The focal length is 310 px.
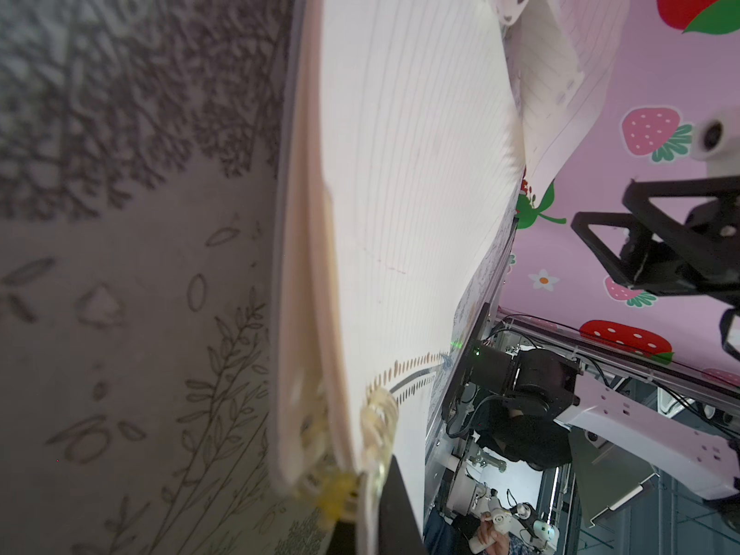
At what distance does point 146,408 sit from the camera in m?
0.061

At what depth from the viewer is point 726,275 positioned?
0.189 m

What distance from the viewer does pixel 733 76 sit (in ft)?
1.174

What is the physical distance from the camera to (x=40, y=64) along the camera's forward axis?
0.040m

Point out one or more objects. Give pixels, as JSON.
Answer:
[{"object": "spiral", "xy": [379, 422]}]

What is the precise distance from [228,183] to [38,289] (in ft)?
0.103

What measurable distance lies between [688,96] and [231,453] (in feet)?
1.975

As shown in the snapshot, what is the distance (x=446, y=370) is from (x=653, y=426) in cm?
30.5

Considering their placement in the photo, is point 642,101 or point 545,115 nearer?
point 545,115

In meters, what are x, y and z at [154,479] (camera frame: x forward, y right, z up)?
(0.066, -0.045, -0.040)

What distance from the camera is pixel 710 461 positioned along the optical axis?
14.35 inches

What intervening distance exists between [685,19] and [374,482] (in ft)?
1.858

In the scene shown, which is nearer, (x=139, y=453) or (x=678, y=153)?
(x=139, y=453)

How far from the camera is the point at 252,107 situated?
6.3 centimetres

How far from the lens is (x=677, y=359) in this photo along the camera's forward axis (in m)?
0.610

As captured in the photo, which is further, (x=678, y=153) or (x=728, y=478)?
(x=678, y=153)

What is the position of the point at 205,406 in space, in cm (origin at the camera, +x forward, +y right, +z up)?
(7.3, -3.8, -2.8)

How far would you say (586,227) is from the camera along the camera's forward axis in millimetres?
290
